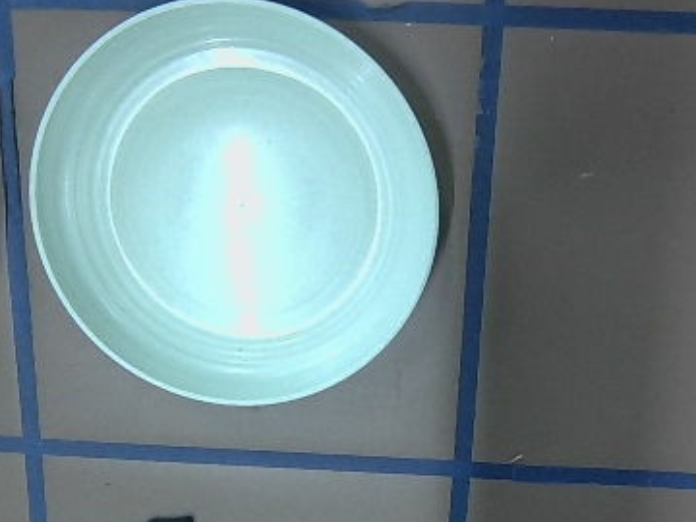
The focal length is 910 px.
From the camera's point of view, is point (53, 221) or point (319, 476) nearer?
point (53, 221)

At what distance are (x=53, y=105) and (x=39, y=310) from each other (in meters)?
0.115

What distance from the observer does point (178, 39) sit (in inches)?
17.03

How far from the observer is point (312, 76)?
43.5cm

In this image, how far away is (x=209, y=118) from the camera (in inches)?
17.67

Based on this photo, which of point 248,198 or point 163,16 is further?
point 248,198

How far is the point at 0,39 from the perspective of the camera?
45.8cm

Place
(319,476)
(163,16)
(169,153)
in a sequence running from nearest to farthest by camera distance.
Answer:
1. (163,16)
2. (169,153)
3. (319,476)

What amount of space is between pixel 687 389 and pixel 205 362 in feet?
0.827

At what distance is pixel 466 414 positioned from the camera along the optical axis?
479 mm

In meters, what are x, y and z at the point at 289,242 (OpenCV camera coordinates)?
(-0.029, -0.009, 0.459)

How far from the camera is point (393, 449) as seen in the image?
1.600 ft

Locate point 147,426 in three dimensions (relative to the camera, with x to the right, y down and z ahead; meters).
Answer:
(-0.109, 0.091, 0.499)

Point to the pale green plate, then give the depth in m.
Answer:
(234, 200), 0.457 m

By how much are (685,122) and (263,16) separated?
206mm

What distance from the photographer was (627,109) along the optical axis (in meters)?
0.434

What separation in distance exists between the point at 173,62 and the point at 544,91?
0.177 meters

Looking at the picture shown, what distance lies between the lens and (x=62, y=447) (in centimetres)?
50.7
